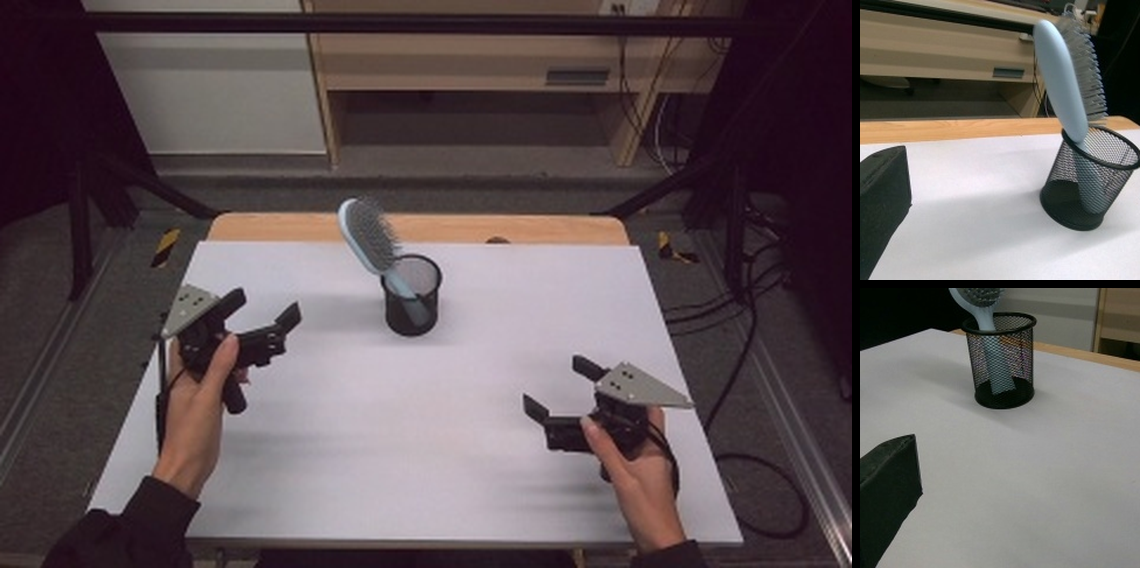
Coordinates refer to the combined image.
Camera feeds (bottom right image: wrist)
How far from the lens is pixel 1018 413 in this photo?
12.43 inches

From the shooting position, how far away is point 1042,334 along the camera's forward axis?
1605 mm

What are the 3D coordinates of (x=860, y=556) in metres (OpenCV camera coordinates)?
(-0.033, 0.031, 0.062)

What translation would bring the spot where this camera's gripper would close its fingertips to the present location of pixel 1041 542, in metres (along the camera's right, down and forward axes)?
(0.015, 0.073, 0.066)

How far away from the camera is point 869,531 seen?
65mm

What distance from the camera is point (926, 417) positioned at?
32.6 centimetres

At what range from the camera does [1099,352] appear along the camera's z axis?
4.828 feet

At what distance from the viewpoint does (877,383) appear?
42.4 centimetres

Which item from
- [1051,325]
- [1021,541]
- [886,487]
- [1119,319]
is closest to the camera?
[886,487]

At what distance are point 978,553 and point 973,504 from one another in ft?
0.14

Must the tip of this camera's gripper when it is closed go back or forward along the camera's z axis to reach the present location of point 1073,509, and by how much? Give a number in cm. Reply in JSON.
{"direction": "forward", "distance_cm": 8.7}

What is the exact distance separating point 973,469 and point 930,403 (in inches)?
5.84

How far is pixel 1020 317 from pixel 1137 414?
18.7 centimetres

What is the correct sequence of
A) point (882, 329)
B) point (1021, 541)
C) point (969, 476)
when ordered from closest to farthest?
point (1021, 541), point (969, 476), point (882, 329)

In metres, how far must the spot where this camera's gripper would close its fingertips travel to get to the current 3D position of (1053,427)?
0.18

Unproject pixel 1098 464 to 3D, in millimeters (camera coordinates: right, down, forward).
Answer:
(93, 35, 234)

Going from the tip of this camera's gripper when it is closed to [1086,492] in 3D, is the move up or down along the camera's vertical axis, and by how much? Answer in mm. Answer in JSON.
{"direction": "down", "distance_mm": 46}

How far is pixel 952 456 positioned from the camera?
26.2cm

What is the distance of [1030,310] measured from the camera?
1576 mm

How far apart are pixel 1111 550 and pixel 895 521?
0.501ft

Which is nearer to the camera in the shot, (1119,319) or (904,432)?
(904,432)

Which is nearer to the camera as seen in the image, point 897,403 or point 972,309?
point 972,309

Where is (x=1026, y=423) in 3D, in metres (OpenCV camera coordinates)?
(0.031, -0.005, 0.297)

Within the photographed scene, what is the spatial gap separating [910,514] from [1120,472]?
0.18 m

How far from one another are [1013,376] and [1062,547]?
0.20 m

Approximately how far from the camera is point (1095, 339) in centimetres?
141.7
